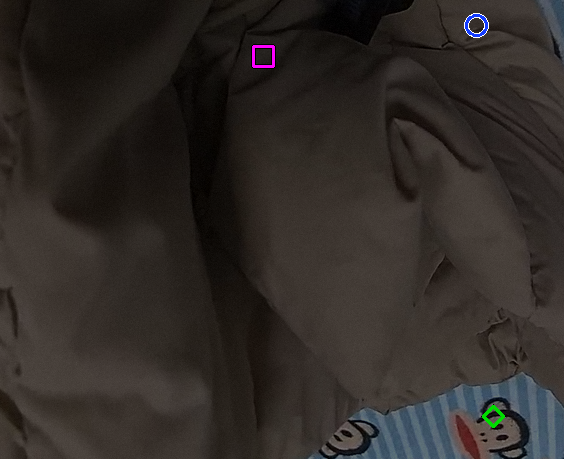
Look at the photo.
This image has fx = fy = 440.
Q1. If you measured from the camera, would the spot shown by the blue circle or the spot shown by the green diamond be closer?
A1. The spot shown by the blue circle

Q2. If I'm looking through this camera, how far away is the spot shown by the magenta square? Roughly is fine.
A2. Approx. 0.10 m

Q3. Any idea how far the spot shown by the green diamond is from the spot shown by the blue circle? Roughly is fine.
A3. Approx. 0.31 m

